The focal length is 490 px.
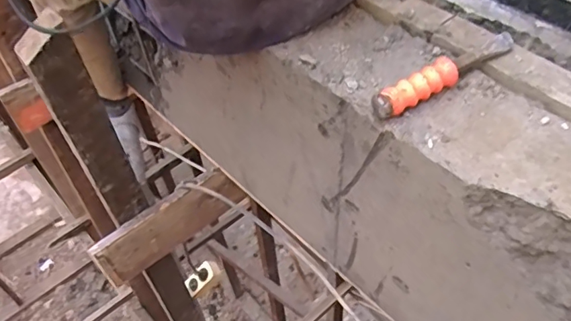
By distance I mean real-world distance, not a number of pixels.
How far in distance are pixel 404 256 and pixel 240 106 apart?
1.145 feet

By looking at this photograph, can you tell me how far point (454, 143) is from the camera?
0.53 m

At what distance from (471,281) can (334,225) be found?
9.87 inches

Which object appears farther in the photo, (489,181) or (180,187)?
(180,187)

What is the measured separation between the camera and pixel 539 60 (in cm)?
57.9

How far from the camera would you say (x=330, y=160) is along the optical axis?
67.2cm

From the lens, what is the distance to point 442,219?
0.56 metres

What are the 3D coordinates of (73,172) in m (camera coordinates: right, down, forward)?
(-0.674, 0.037, 1.566)

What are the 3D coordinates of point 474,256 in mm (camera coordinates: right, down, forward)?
(212, 108, 553)

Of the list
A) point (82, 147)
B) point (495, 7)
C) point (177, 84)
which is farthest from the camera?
point (495, 7)

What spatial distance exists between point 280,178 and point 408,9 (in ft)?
1.10

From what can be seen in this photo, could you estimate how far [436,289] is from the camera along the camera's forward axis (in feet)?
2.14

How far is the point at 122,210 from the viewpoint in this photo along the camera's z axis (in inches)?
36.68

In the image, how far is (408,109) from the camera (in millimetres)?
553

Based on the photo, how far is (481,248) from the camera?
53.8 cm

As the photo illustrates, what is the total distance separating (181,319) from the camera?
128.0 centimetres

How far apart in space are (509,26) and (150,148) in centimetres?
174.2

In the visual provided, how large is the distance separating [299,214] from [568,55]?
1.04 metres

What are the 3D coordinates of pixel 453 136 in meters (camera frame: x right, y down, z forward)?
(0.184, -0.026, 0.541)

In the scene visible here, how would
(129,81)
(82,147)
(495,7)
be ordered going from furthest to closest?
(495,7)
(129,81)
(82,147)

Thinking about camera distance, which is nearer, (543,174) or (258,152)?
(543,174)

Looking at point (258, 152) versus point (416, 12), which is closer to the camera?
point (416, 12)

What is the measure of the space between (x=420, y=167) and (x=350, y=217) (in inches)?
8.23
